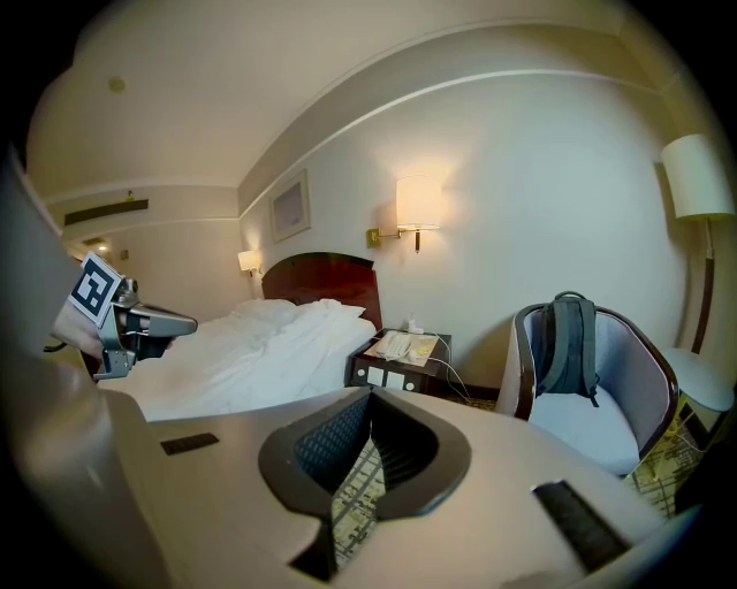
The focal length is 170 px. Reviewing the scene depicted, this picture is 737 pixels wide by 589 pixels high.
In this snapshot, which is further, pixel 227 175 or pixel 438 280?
pixel 227 175

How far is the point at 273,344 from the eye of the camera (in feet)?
2.78

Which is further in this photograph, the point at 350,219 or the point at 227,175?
the point at 227,175

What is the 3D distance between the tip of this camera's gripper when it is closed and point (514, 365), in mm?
696

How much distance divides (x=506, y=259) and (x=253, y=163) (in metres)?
3.36

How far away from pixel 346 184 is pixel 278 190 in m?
1.09

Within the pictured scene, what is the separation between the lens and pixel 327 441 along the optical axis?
0.06m

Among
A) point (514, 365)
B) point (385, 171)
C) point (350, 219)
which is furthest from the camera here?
point (350, 219)

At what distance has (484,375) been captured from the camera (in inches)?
39.57

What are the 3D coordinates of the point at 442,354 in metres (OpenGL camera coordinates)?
(0.381, -0.296, -0.855)

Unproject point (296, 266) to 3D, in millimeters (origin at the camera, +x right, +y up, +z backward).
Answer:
(-797, 353, -1771)

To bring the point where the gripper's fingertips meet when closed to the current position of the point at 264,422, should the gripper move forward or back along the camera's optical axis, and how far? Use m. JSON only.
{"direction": "back", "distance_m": 0.052}

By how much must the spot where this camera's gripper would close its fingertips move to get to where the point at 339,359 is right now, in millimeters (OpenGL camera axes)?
(-175, -298, -861)

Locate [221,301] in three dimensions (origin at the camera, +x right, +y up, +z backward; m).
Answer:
(-2.466, -0.049, -2.363)

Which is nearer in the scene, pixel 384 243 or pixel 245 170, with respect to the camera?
pixel 384 243

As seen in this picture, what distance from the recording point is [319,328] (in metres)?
0.99

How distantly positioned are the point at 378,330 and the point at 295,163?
1.90 meters

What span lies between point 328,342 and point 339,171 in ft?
4.35

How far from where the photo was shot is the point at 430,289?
1.09 m

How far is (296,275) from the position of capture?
5.931ft

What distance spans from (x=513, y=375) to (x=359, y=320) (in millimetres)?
1022

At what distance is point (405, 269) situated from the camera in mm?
1148

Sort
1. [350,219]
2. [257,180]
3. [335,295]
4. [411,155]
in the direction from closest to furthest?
1. [411,155]
2. [350,219]
3. [335,295]
4. [257,180]

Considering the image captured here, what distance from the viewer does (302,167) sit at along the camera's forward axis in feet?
4.72

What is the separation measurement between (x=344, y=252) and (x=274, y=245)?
46.73 inches

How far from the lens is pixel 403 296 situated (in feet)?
3.95

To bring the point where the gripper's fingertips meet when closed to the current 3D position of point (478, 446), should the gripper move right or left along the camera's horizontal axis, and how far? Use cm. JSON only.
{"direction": "right", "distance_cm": 4.5}
